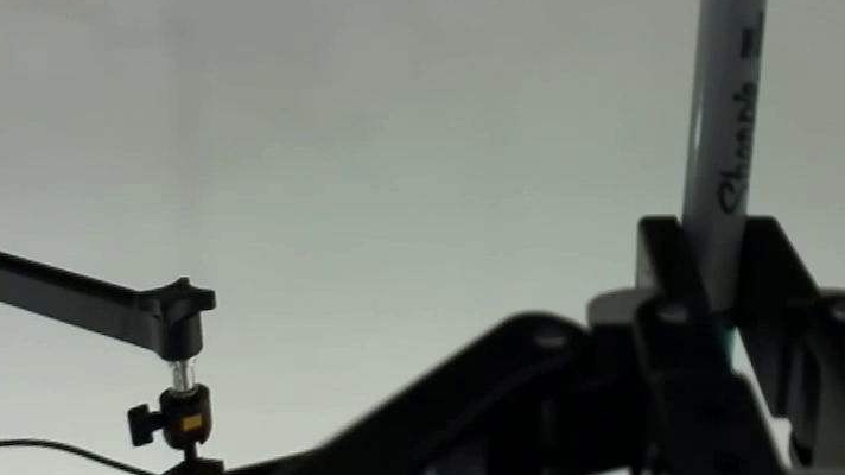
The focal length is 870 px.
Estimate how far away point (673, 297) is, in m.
0.133
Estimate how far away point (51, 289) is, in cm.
53.9
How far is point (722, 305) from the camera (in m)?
0.157
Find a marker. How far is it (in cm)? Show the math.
Position in the image: (732, 31)
Opposite edges: (695, 61), (759, 66)
Size in the image = sqrt((759 - 695)^2 + (66 - 61)^2) = 64 px
Actual size: about 1.1 cm
Depth = focal length * actual size / size in the image = 870 * 1.1 / 64 = 15.0 cm
